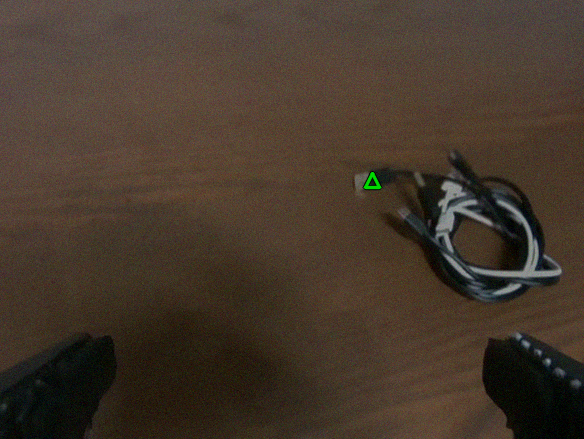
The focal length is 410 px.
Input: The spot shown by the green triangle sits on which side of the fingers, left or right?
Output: right
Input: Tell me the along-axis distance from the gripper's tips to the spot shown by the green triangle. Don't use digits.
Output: twenty-three centimetres
